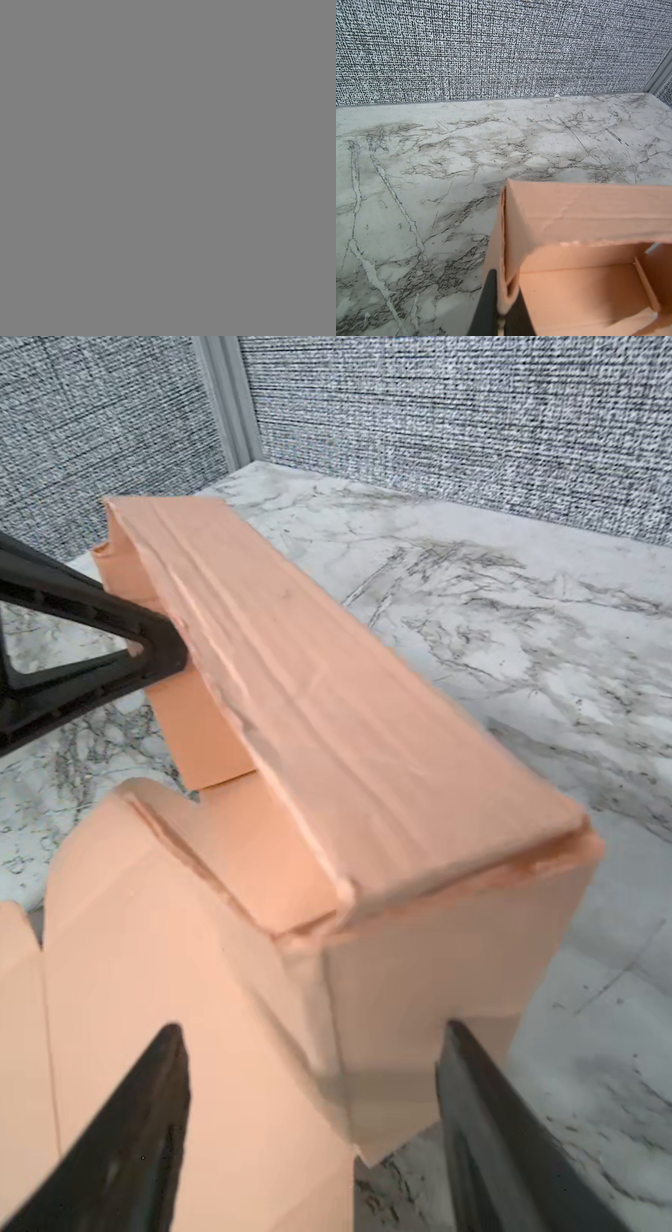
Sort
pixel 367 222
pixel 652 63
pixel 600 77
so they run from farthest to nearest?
pixel 652 63 > pixel 600 77 > pixel 367 222

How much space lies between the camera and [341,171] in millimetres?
243

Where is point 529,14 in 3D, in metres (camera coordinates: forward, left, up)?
(0.375, -0.048, 0.281)

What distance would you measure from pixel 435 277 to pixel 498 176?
0.147m

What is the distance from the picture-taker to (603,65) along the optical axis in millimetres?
522

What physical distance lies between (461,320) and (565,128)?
35.1 cm

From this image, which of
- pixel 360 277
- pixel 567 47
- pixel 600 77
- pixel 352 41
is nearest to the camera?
pixel 360 277

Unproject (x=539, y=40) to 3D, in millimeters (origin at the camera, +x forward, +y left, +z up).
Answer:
(416, -77, 258)

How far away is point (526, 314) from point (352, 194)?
9.98 inches

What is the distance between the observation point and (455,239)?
0.705ft

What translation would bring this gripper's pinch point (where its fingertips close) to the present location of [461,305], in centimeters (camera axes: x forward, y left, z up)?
(8.4, 3.8, -7.1)

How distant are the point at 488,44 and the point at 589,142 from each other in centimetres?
27.4

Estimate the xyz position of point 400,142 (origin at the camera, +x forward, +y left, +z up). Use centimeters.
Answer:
(29.3, 16.2, 3.7)

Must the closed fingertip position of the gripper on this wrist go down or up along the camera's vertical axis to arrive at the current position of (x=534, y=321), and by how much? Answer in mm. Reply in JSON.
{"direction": "down", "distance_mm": 75}

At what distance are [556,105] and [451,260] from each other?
1.263ft

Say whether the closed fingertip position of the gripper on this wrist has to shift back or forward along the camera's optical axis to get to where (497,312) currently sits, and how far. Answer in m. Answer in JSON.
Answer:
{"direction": "back", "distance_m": 0.023}

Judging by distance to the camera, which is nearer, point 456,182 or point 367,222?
point 367,222

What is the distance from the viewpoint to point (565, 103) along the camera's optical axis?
465 mm

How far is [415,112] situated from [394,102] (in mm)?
79

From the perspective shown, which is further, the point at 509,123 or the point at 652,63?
the point at 652,63

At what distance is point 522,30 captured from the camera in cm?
38.9

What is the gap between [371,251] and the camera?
0.627ft

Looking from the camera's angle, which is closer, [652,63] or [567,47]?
[567,47]

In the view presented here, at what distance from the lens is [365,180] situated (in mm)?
241

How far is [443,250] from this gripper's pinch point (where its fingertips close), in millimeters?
133

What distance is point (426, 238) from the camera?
0.688 feet

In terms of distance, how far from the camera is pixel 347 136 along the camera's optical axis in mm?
282
